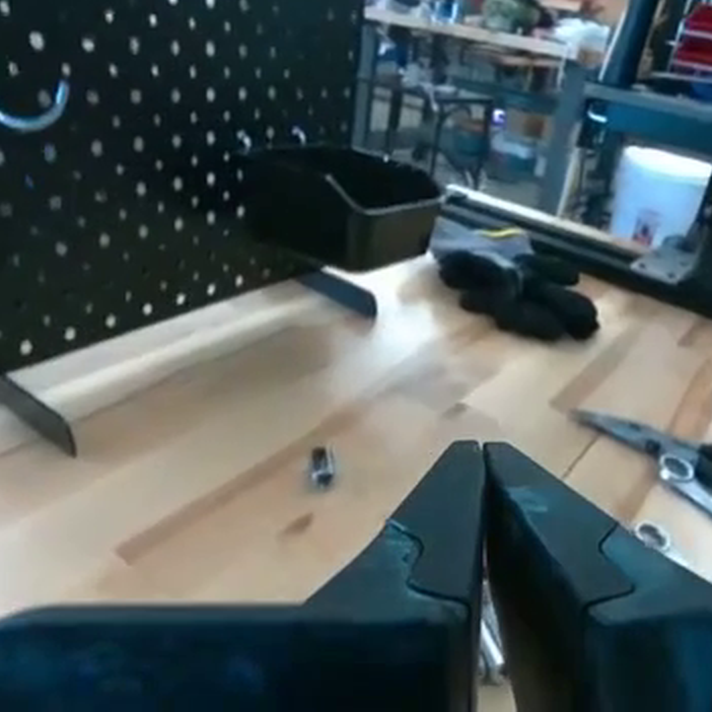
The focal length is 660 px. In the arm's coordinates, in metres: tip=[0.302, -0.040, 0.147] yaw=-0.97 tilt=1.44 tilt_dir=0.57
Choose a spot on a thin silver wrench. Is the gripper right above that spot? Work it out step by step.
Thin silver wrench: at (676, 475)
Spot straight below the gripper: below the picture
Gap right in the picture ≈ 0.175 m
Gap up in the picture ≈ 0.228 m
Picture right, in the arm's axes = (cos(yaw), sin(yaw)) = (cos(-0.97), sin(-0.97)) = (0.565, -0.825)
Picture up, in the arm's axes = (-sin(yaw), cos(yaw)) = (0.825, 0.565)
Move = gap right × picture right + gap up × picture up = 0.175 × (0.565, -0.825) + 0.228 × (0.825, 0.565) = (0.287, -0.016) m
Goal = tip + move = (0.302, -0.040) + (0.287, -0.016) = (0.589, -0.056) m
Distance to move = √(0.287² + (-0.016)²) = 0.287 m
Lined up (within 0.02 m)? 0.287 ≥ 0.02, so no
